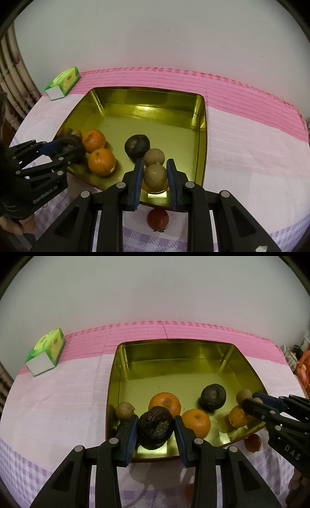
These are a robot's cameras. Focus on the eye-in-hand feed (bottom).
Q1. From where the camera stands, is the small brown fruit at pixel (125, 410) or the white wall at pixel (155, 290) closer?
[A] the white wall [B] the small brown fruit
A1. B

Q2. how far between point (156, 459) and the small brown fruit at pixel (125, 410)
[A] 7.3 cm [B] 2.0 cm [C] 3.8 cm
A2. A

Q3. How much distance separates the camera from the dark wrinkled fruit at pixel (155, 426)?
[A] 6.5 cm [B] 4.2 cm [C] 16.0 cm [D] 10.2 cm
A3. D

